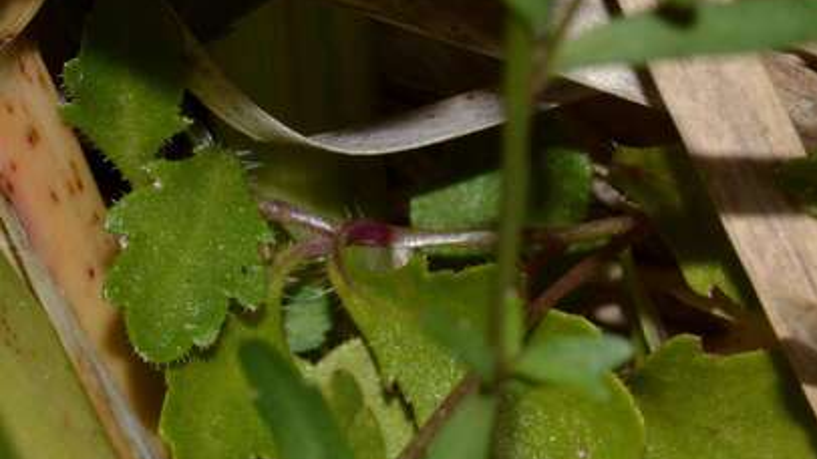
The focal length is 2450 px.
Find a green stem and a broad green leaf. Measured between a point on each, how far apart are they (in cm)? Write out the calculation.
Green stem: at (512, 184), depth ≈ 11.7 cm
Broad green leaf: at (719, 29), depth ≈ 11.9 cm
Gap in the image plane ≈ 1.3 cm
Depth gap = 11.9 - 11.7 = 0.2 cm
Straight-line distance = sqrt(gap in the image plane^2 + depth gap^2) = sqrt(1.3^2 + 0.2^2) = 1.3 cm
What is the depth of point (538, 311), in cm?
15.9
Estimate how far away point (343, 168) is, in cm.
16.9
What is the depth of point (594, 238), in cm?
16.6
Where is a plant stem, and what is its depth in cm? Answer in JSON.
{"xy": [441, 238], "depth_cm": 16.4}
